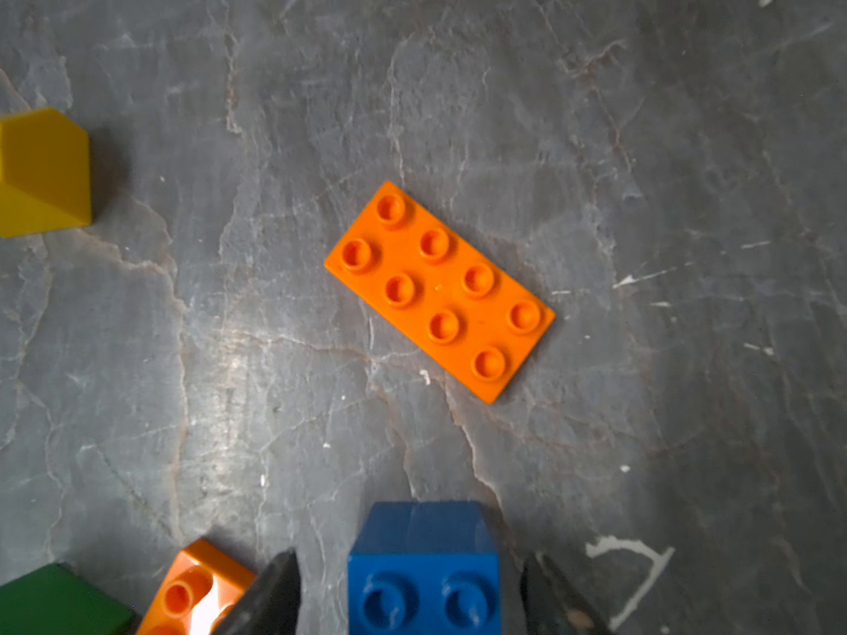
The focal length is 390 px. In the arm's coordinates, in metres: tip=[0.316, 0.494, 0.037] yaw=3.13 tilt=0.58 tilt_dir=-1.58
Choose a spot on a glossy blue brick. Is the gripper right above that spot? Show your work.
Glossy blue brick: pixel (423, 597)
Spot straight below the gripper: (419, 572)
Gap right in the image ≈ 0.001 m
Gap up in the image ≈ 0.004 m
Image right, in the arm's axes = (cos(yaw), sin(yaw)) = (cos(3.13), sin(3.13)) = (-1.000, 0.012)
Image up, in the arm's axes = (-sin(yaw), cos(yaw)) = (-0.012, -1.000)
Move = gap right * image right + gap up * image up = 0.001 * (-1.000, 0.012) + 0.004 * (-0.012, -1.000) = (-0.001, -0.004) m
Target = tip + move = (0.316, 0.494) + (-0.001, -0.004) = (0.315, 0.490) m
Length of the move = sqrt((-0.001)^2 + (-0.004)^2) = 0.004 m
Lined up (within 0.02 m)? 0.004 < 0.02, so yes
